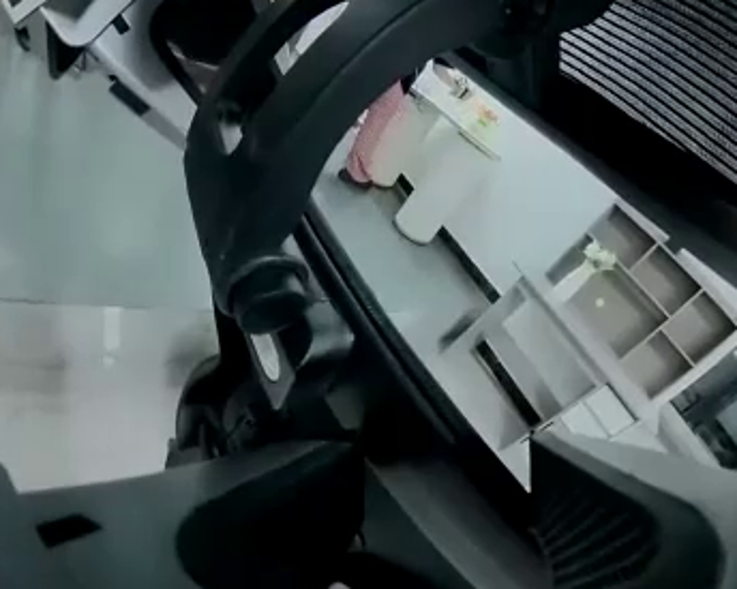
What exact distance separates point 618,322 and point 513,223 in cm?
83.0

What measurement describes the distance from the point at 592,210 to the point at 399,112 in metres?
1.426

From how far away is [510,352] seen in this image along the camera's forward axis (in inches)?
68.44

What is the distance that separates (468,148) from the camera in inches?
66.99

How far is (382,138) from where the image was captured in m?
2.153

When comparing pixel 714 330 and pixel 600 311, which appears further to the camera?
pixel 600 311

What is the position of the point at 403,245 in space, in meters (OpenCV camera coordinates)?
(0.215, -0.308, 1.995)

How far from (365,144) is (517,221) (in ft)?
3.859

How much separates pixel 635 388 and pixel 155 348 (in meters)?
1.838

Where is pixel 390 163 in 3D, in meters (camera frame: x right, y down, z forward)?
(0.146, -0.979, 2.321)

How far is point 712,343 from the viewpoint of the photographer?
97.4 centimetres

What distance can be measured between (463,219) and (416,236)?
35.6cm

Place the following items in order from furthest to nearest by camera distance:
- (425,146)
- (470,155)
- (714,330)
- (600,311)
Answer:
1. (425,146)
2. (470,155)
3. (600,311)
4. (714,330)

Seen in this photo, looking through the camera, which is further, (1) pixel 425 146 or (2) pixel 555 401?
(1) pixel 425 146

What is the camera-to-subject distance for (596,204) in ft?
4.485

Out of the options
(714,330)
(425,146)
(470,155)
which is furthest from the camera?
(425,146)

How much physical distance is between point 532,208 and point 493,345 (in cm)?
85.3

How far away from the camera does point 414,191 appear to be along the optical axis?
6.398ft

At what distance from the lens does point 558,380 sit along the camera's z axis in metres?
1.519

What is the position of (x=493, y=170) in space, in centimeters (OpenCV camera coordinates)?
(78.0, -80.1, 186.9)

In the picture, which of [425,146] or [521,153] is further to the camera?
[425,146]

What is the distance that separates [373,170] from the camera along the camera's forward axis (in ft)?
7.638

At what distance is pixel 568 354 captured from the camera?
1.490 m
